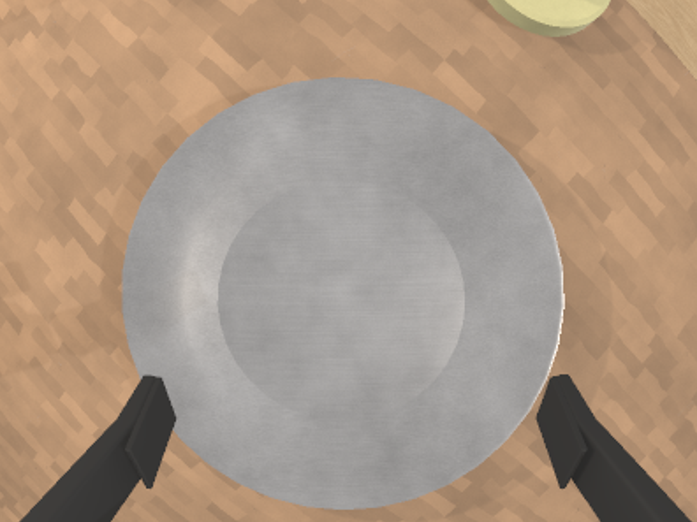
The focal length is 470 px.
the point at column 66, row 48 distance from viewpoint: 253 millimeters
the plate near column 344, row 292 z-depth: 261 millimeters
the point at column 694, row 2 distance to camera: 969 millimeters
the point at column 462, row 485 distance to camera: 278 millimeters
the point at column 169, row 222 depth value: 246 millimeters
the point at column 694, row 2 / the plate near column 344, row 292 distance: 1461 millimeters
